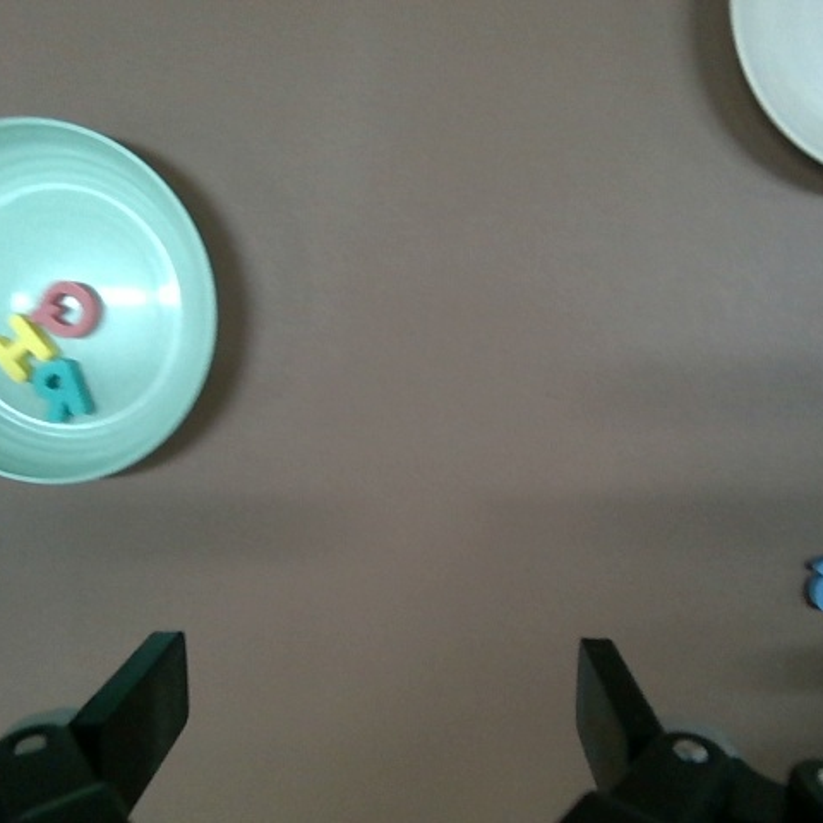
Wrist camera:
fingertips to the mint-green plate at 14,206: left by 9 inches, then up by 6 inches, then forward by 9 inches
